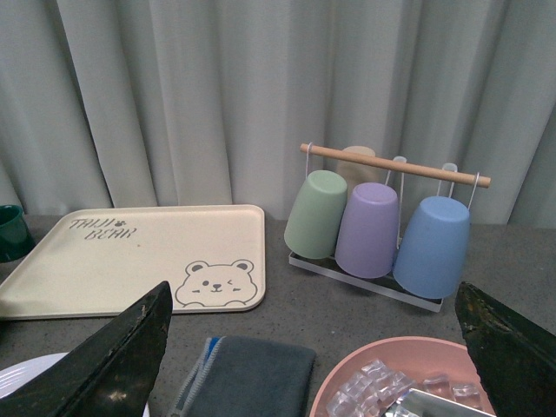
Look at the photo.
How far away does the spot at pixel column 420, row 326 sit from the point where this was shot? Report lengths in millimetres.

441 mm.

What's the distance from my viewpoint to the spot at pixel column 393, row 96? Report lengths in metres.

0.549 m.

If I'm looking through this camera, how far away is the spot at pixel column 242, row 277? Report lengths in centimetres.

51.7 cm.

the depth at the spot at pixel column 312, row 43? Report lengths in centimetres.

51.0 cm.

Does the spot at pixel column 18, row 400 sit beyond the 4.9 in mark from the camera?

No.

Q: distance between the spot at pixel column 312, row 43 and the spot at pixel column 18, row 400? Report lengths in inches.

21.3 in.

